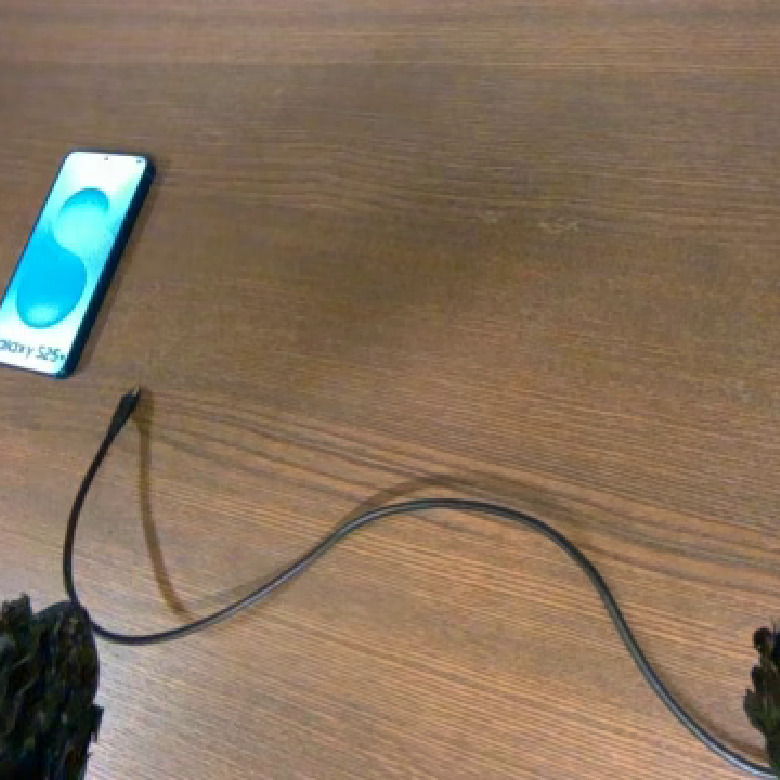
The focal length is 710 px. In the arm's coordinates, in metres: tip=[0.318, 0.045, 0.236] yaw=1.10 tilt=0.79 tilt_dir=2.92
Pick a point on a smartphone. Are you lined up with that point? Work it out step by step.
Smartphone: pixel (50, 302)
Going straight down, the gripper lands at: (570, 636)
Offset right in the picture ≈ -0.320 m
Offset up in the picture ≈ 0.199 m
Picture right, in the arm's axes = (cos(yaw), sin(yaw)) = (cos(1.10), sin(1.10)) = (0.454, 0.891)
Picture up, in the arm's axes = (-sin(yaw), cos(yaw)) = (-0.891, 0.454)
Move = offset right * picture right + offset up * picture up = -0.320 * (0.454, 0.891) + 0.199 * (-0.891, 0.454) = (-0.323, -0.195) m
Goal = tip + move = (0.318, 0.045) + (-0.323, -0.195) = (-0.005, -0.150) m
Length of the move = sqrt((-0.323)^2 + (-0.195)^2) = 0.377 m
Lined up (within 0.02 m)? 0.377 >= 0.02, so no
